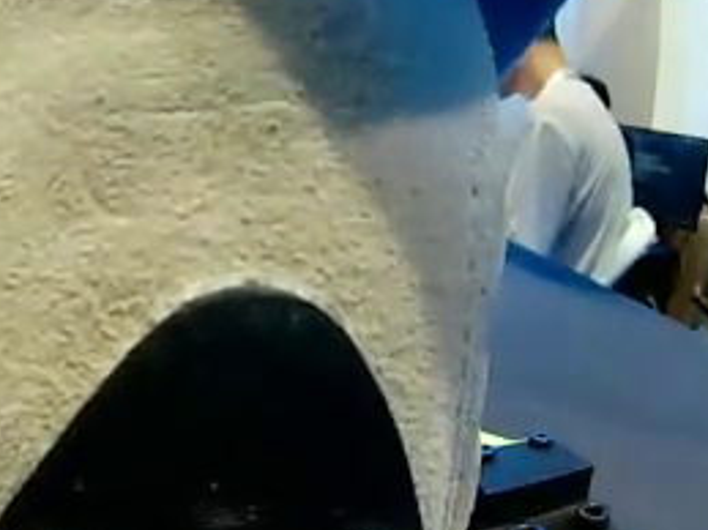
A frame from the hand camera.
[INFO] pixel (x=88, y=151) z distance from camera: 44 millimeters
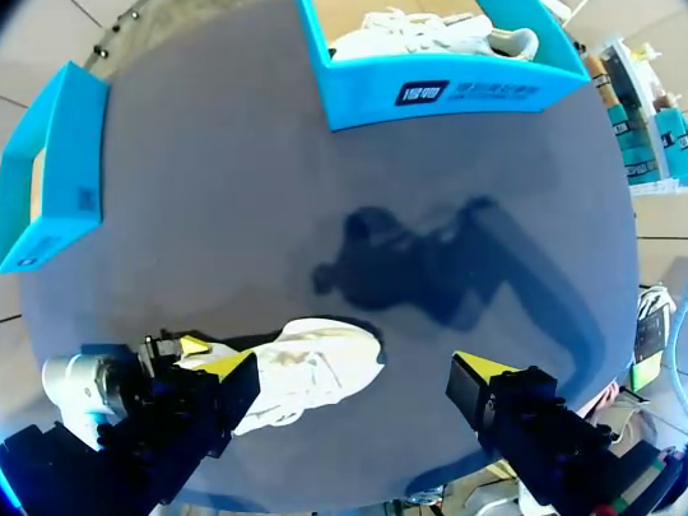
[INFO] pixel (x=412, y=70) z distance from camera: 202 millimeters
